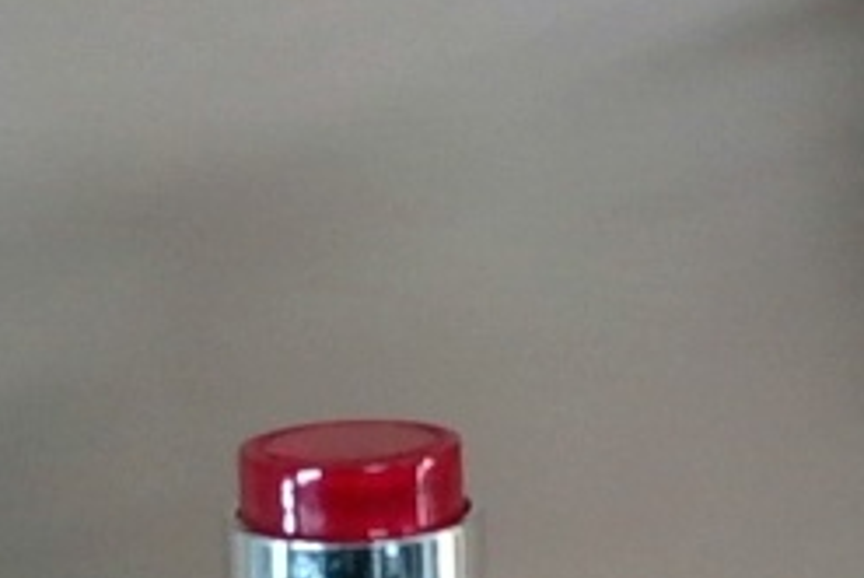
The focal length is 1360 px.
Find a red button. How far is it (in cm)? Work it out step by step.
Position in the image: (330, 481)
Endpoints: (243, 481), (459, 481)
Span in pixels = 459 - 243 = 216 px
True span ~ 2.5 cm
Distance from the camera = focal length * true span / span in pixels = 1360 * 2.5 / 216 = 15.7 cm
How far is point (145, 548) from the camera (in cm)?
36.9
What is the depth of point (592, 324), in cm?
36.9
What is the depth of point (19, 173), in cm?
34.7
